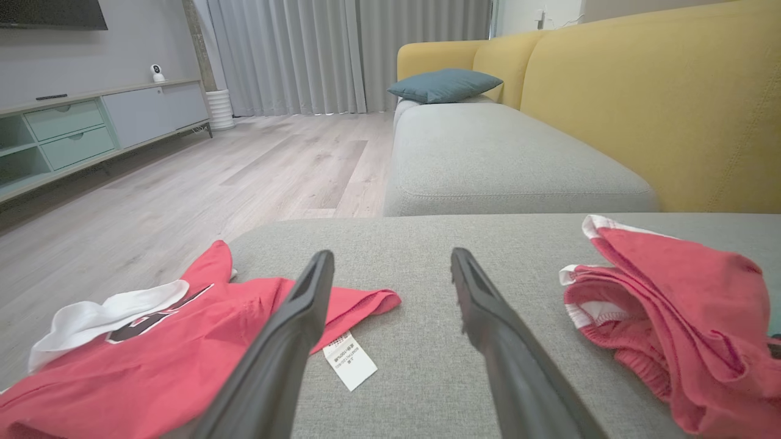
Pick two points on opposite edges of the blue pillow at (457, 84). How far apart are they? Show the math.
Physical size ≈ 65.2 cm
Endpoints: (388, 88), (502, 82)
Size in pixels = √((502 - 388)² + (88 - 82)²) = 114 px
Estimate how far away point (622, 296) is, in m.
0.204
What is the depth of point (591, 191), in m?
0.582
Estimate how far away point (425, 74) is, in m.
1.731
